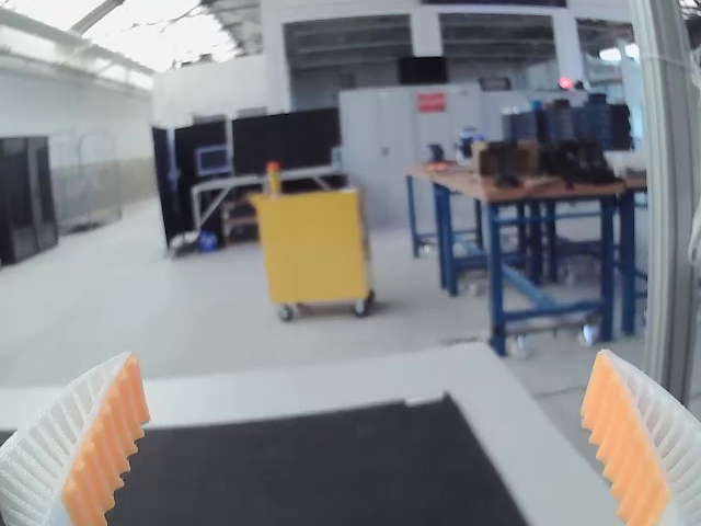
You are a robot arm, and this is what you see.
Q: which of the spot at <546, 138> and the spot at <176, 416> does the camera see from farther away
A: Farther: the spot at <546, 138>
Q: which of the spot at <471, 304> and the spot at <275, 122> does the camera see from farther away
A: Farther: the spot at <275, 122>
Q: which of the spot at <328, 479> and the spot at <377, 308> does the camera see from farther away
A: Farther: the spot at <377, 308>
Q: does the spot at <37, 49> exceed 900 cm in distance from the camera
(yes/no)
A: no
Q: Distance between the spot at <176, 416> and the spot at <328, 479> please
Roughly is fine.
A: I get 39 cm.
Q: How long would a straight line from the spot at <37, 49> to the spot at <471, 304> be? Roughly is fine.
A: Roughly 548 cm in a straight line.
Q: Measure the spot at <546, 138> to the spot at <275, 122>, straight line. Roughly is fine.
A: Straight line: 330 cm.
